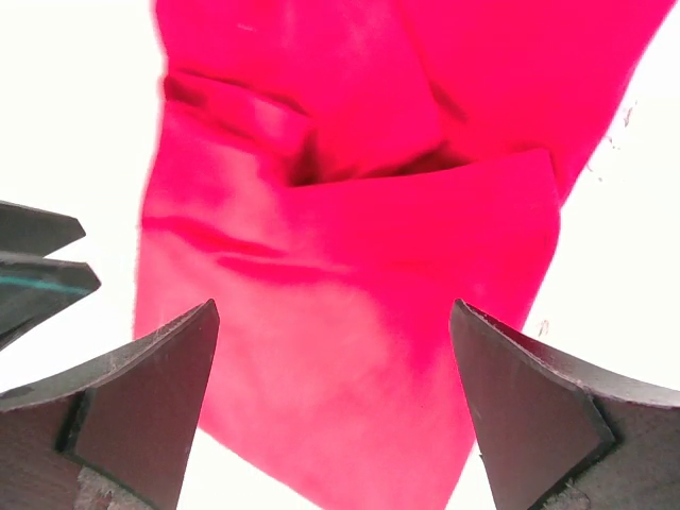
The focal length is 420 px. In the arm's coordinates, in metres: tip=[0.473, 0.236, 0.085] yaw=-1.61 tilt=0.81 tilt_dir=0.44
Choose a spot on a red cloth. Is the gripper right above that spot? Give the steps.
Red cloth: at (334, 270)
Where the gripper would land: (385, 281)
Error right in the image ~ -0.026 m
Error up in the image ~ 0.004 m
Image right, in the arm's axes = (cos(yaw), sin(yaw)) = (cos(-1.61), sin(-1.61)) = (-0.039, -0.999)
Image up, in the arm's axes = (-sin(yaw), cos(yaw)) = (0.999, -0.039)
Move = error right * image right + error up * image up = -0.026 * (-0.039, -0.999) + 0.004 * (0.999, -0.039) = (0.005, 0.026) m
Target = tip + move = (0.473, 0.236) + (0.005, 0.026) = (0.478, 0.262) m
Distance to move = sqrt(0.005**2 + 0.026**2) = 0.026 m
Lined up (within 0.02 m)? 0.026 >= 0.02, so no
